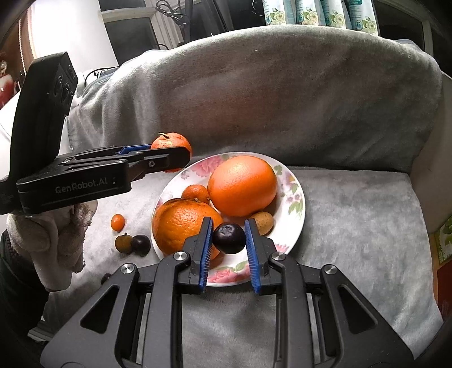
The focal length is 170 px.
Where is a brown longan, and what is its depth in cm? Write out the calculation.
Position in the image: (263, 223)
Edge pixels: (258, 212), (270, 232)
Size in pixels = sqrt((270 - 258)^2 + (232 - 212)^2) = 23 px
Actual size ≈ 2.4 cm
Distance = focal length * actual size / size in pixels = 170 * 2.4 / 23 = 17.7 cm
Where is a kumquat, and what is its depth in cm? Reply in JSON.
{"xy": [118, 221], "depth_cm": 22.7}
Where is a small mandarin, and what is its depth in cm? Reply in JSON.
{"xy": [195, 194], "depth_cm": 20.2}
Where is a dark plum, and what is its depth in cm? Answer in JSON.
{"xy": [140, 244], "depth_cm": 18.8}
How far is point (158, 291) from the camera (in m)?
0.053
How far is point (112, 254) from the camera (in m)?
0.201
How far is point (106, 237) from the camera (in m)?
0.226
